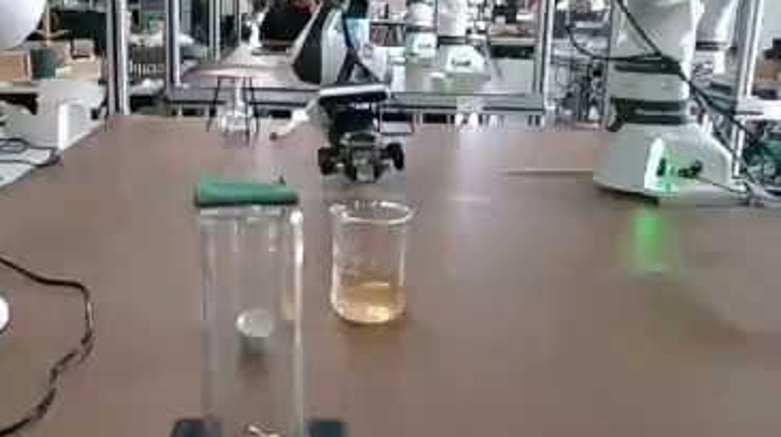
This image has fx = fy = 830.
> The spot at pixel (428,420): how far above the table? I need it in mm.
0 millimetres.
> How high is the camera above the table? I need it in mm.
289 millimetres.
